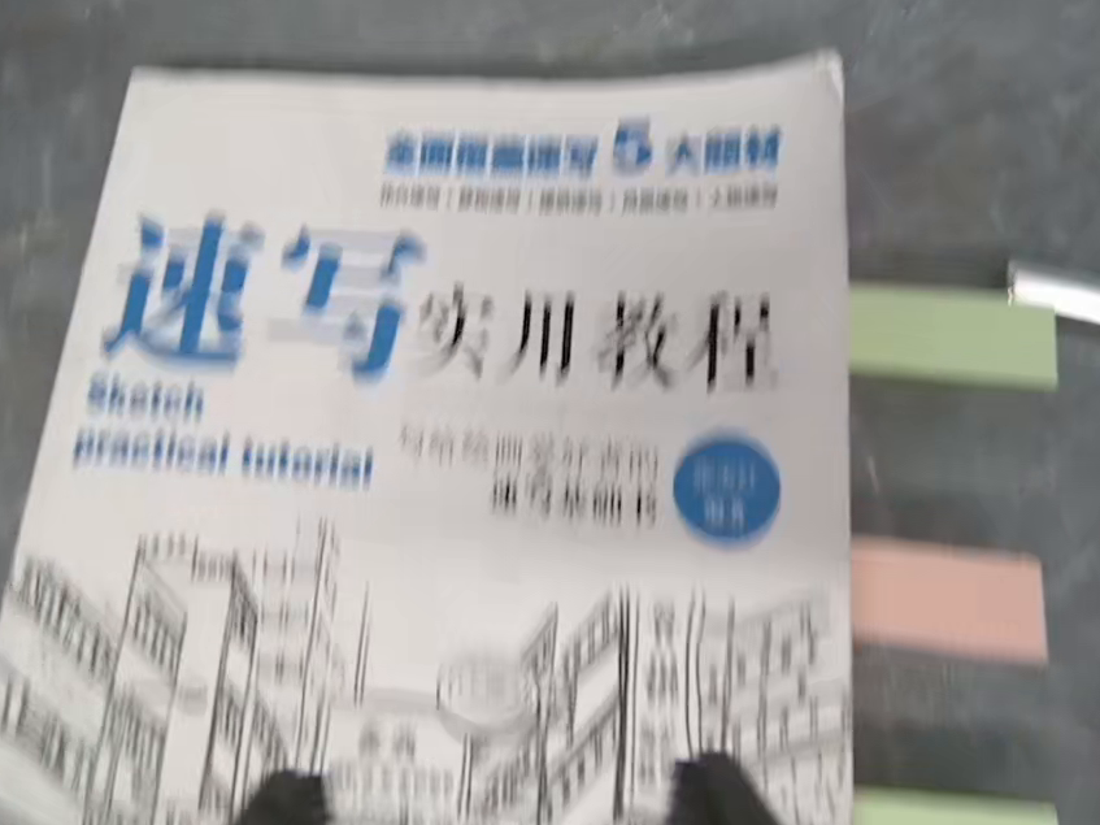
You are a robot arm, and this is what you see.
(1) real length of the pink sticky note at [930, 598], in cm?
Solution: About 4.4 centimetres.
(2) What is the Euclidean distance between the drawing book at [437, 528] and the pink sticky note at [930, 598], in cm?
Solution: About 12.0 centimetres.
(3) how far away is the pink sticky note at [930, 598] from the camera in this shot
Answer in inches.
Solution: About 8.2 inches.
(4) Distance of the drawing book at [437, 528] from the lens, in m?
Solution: About 0.221 metres.
